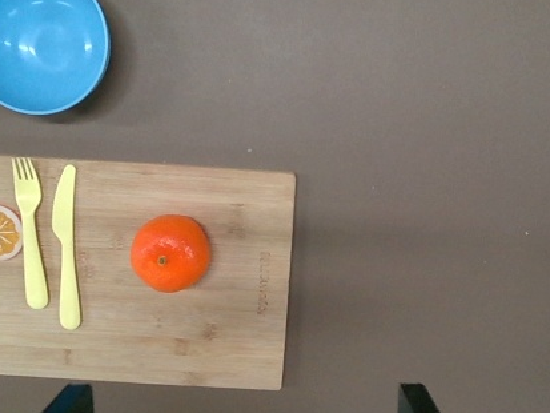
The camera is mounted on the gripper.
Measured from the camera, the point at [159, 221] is 0.501 m away.
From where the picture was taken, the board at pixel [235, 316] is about 0.553 m away.
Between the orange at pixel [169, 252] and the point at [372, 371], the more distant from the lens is the point at [372, 371].
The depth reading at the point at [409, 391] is 0.149 m.
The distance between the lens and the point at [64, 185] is 0.527 m.
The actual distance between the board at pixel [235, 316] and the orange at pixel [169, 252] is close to 0.117 m.
